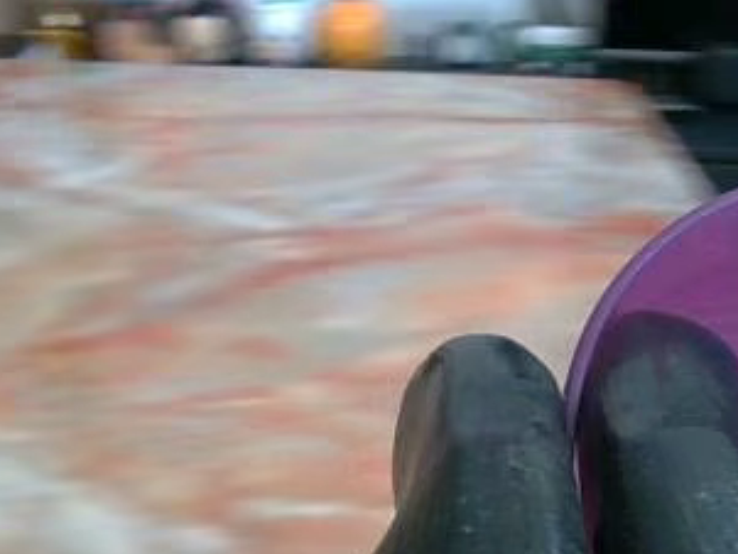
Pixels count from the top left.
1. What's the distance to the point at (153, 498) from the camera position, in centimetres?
35.2 centimetres.
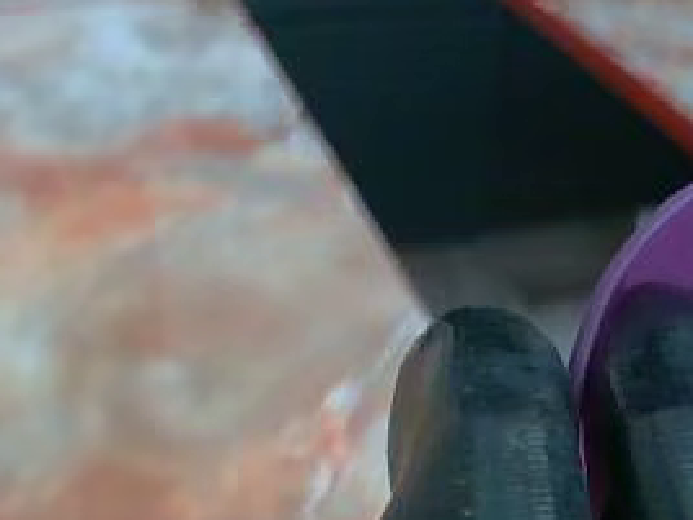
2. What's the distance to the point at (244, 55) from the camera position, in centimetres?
61.3 centimetres.
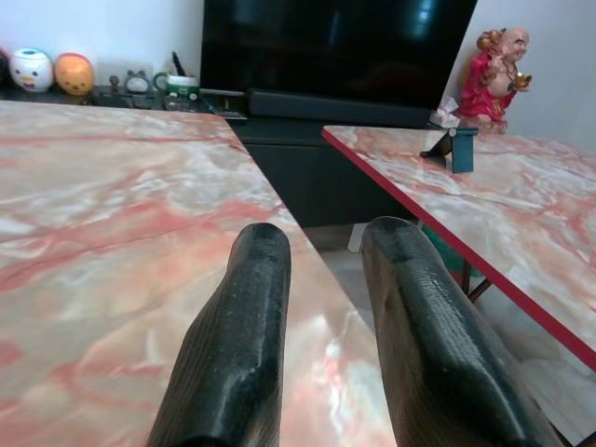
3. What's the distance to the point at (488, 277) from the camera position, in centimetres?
44.0 centimetres.
